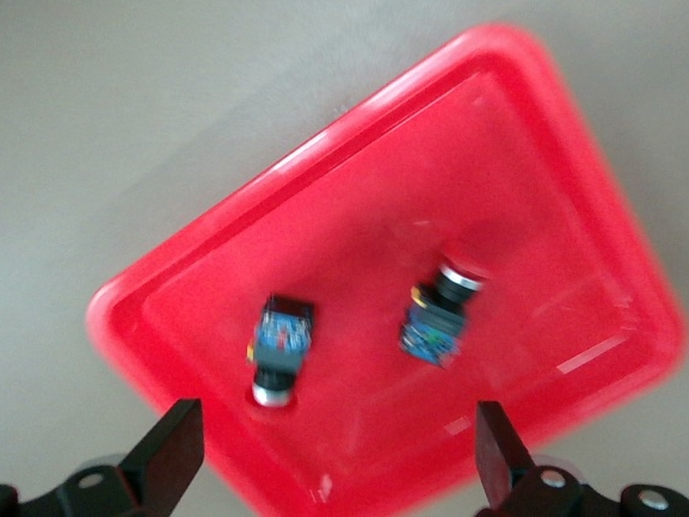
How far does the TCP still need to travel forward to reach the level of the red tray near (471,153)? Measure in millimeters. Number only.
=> 142
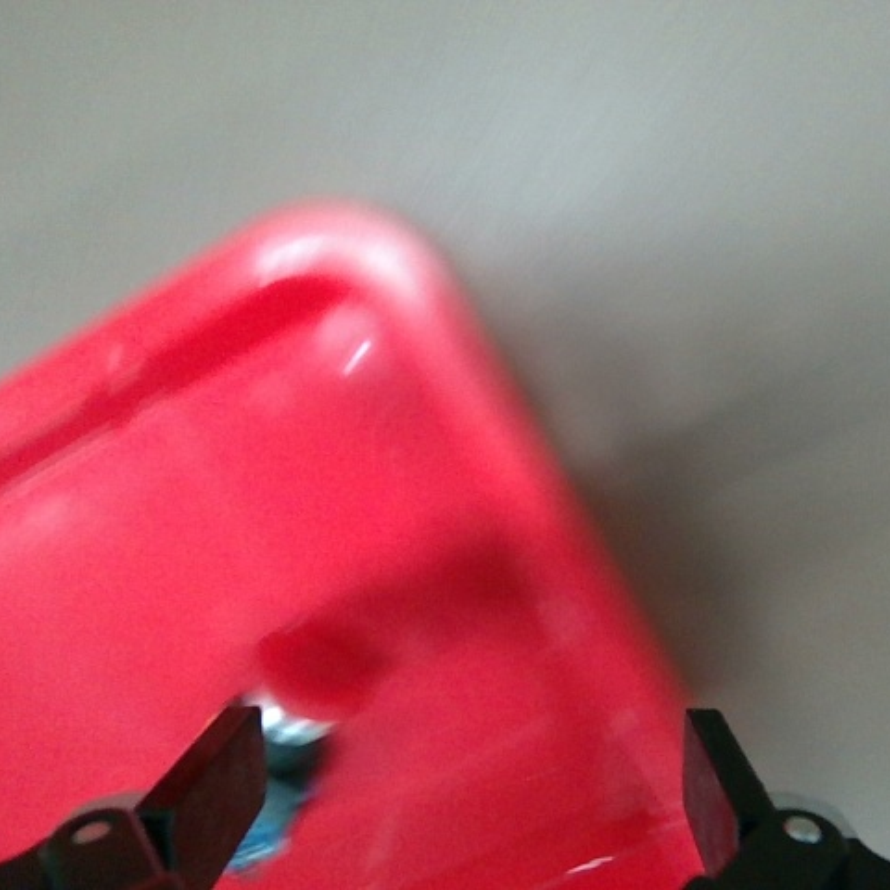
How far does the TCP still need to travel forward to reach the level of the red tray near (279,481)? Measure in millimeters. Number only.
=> 60
